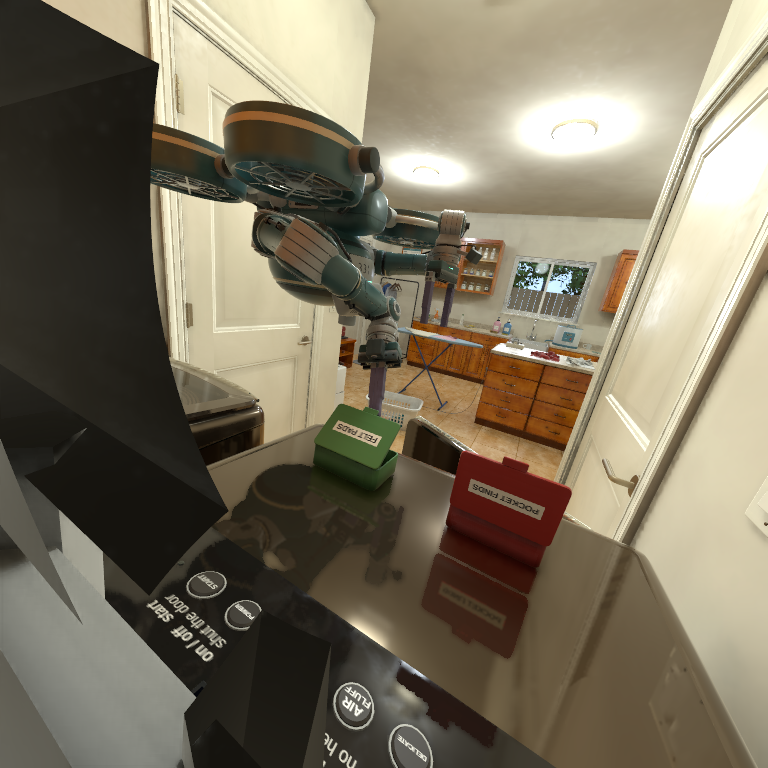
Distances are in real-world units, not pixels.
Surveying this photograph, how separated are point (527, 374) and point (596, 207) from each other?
2911mm

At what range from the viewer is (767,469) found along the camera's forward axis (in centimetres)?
40.7

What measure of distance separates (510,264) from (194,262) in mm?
5189

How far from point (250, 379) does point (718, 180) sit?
1.953 metres

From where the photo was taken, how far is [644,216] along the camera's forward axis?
166.28 inches

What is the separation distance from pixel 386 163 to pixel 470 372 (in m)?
3.321

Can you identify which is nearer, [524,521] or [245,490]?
[524,521]

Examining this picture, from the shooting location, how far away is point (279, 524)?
0.393 metres

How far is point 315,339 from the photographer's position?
203.6 centimetres

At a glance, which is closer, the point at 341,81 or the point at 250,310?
the point at 250,310

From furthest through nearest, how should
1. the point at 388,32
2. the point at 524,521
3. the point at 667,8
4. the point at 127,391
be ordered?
1. the point at 388,32
2. the point at 667,8
3. the point at 524,521
4. the point at 127,391

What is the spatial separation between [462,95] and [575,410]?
2.875 m

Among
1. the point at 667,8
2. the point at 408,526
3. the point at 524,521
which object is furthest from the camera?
the point at 667,8

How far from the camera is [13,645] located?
0.051 ft

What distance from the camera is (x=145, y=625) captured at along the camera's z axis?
23.4 centimetres

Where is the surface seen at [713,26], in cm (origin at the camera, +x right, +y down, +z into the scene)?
(163.5, -177.4, 150.7)

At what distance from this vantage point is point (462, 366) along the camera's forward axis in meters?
5.347

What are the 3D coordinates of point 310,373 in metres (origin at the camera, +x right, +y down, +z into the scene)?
(-0.506, -0.072, 2.091)

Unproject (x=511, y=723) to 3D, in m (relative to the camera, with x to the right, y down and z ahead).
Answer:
(0.099, 0.264, 0.236)

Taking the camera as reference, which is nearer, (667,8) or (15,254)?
(15,254)

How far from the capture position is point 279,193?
0.626m

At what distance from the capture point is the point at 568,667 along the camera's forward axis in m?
0.286

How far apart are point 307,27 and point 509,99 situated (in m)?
1.628
